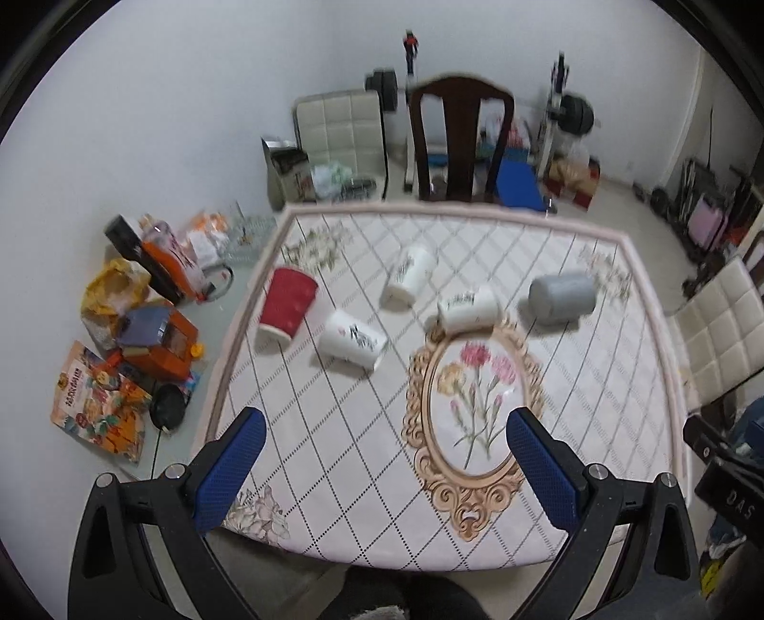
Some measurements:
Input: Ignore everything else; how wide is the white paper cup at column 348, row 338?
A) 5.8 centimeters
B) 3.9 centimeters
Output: A
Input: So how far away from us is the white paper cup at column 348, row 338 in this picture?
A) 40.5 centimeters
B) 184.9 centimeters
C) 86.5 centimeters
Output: A
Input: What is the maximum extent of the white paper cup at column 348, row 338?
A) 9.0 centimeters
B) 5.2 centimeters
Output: A
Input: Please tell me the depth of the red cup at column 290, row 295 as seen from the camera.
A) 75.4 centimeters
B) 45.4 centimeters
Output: B
